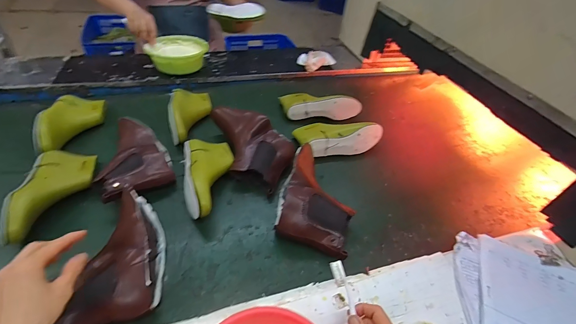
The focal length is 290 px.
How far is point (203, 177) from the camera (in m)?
0.609
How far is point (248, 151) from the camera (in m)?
0.674
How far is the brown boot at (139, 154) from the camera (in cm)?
66.0
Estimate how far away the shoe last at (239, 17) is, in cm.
107.2
